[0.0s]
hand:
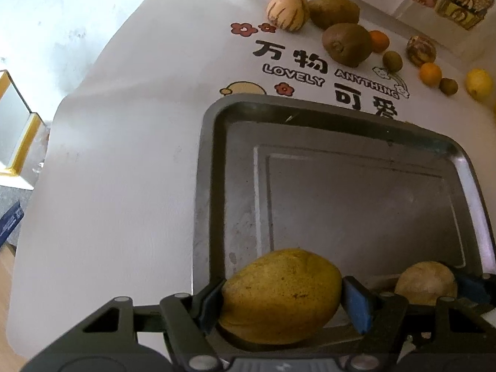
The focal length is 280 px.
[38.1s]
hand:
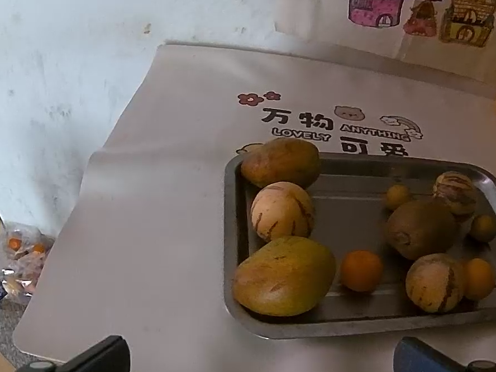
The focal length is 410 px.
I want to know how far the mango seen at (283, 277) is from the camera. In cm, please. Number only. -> 27
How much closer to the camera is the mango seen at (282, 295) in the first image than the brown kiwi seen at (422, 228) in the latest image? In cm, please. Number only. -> 19
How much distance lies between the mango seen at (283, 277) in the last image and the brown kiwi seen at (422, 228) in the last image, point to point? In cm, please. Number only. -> 13
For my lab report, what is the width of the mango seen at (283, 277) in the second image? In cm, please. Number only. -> 7
